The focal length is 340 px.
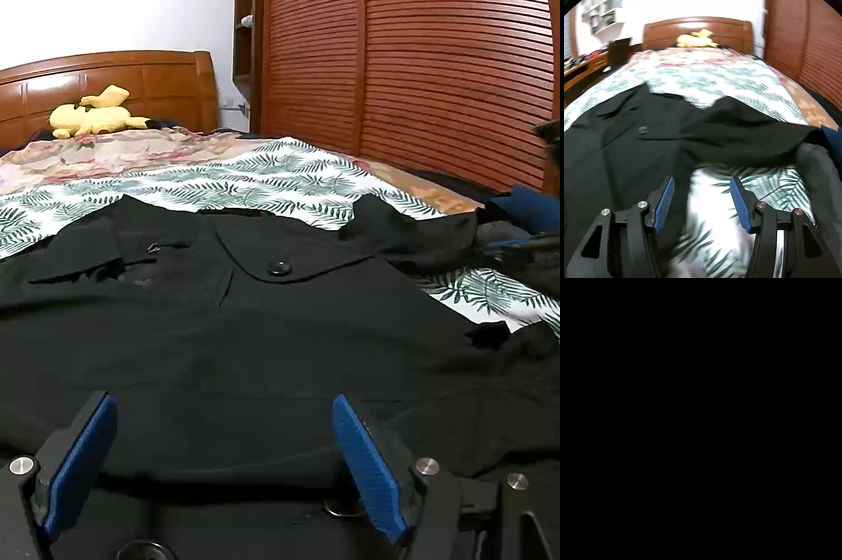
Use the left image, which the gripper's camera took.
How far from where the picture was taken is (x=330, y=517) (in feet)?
0.399

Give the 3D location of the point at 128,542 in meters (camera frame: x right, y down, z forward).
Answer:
(-0.055, 0.100, 0.095)

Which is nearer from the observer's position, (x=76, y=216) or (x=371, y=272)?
(x=371, y=272)

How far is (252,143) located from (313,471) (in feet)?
3.323

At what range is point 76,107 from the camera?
1.192 m

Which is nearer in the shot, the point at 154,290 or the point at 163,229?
the point at 154,290

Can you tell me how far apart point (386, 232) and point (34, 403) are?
396mm

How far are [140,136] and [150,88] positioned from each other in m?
0.445

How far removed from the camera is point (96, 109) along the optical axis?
121.4 centimetres

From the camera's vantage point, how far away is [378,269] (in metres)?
0.335

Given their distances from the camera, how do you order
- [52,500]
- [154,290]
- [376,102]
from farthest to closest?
[376,102] → [154,290] → [52,500]

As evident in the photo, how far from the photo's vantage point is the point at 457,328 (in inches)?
10.07

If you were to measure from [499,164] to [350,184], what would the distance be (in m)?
0.391

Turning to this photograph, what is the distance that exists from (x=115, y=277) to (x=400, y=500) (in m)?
0.290

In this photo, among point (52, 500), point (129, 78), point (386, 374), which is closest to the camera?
point (52, 500)

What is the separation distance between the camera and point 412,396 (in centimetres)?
19.2

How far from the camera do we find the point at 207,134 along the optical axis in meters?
1.477

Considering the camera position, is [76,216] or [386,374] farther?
[76,216]

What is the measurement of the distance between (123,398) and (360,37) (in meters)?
1.172

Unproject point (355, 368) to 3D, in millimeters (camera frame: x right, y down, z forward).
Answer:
(48, 54, 208)

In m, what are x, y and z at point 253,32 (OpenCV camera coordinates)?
(-0.069, -1.152, 1.302)

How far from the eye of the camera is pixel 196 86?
155.7cm

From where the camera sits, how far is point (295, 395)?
7.16 inches
